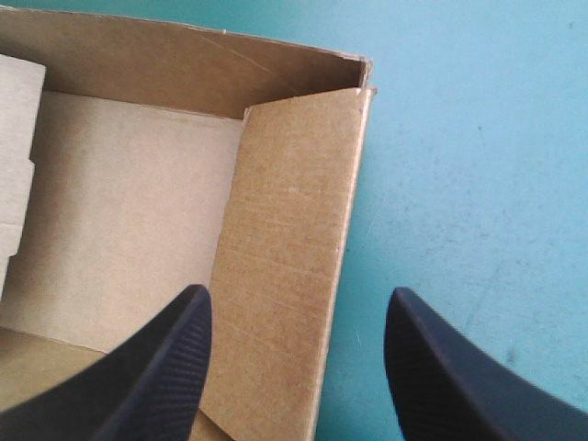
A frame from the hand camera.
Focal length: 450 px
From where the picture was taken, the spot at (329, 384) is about 30 centimeters away.
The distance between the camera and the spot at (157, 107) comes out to 33 centimeters.
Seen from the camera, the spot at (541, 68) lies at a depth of 30 centimeters.
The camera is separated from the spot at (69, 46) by 25 centimeters.
